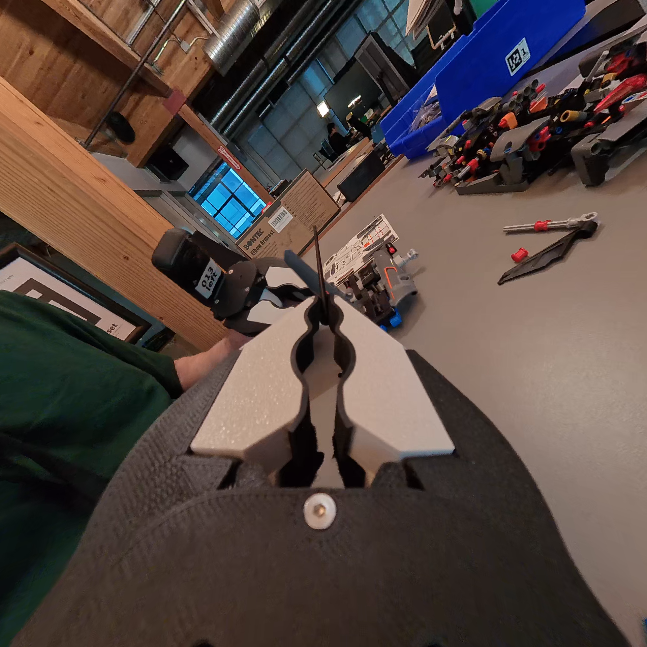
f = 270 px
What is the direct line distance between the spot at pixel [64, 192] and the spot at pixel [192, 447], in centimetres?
79.4 cm
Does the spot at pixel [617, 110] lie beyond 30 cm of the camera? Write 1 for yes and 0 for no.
0
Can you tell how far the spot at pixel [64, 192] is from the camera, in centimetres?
I'd say 57.7 cm.
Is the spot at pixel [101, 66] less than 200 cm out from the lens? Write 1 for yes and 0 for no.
0
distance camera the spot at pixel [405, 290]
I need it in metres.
Close to 0.241 m.
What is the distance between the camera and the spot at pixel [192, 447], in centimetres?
Somewhere near 6.4 cm.
